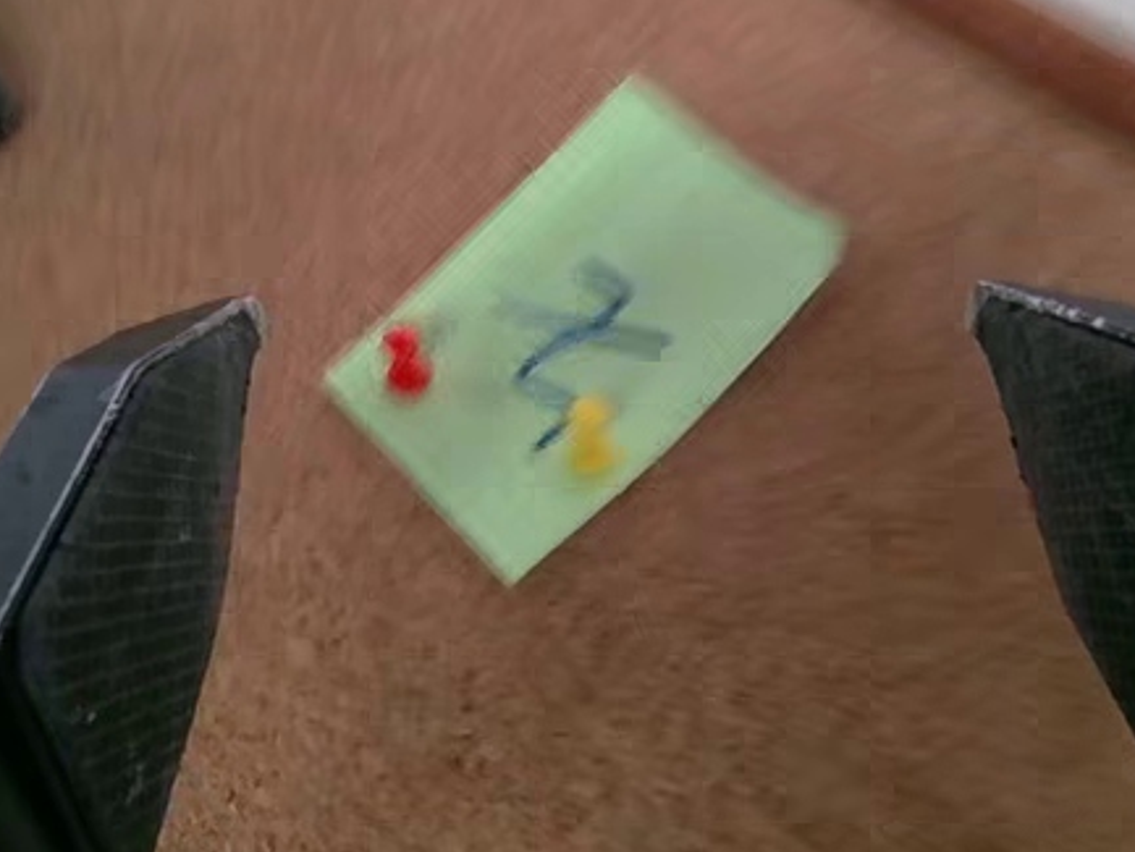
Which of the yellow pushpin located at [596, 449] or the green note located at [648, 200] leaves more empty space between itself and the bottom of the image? The green note
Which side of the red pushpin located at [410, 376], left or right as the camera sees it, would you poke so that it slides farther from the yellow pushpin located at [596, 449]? Right
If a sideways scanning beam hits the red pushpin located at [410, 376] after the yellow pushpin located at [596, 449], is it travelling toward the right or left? Left
